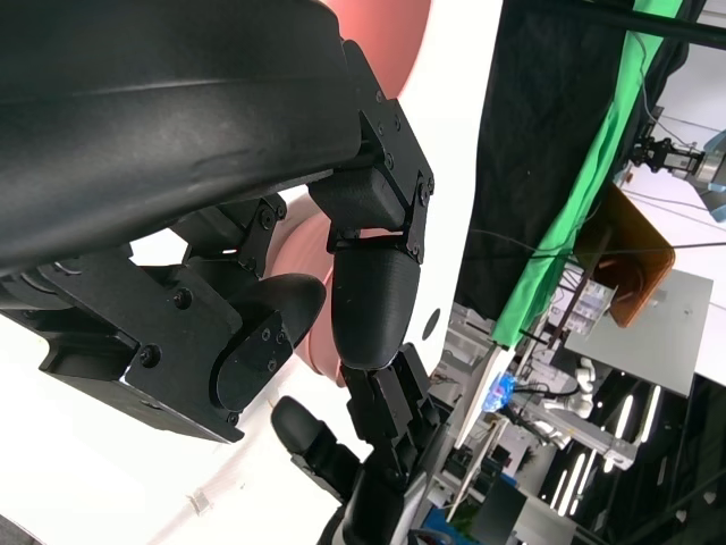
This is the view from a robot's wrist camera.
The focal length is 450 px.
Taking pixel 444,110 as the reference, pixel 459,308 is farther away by 79.3cm.
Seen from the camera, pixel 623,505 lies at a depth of 415.2cm.
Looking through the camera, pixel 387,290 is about 12.6cm away.
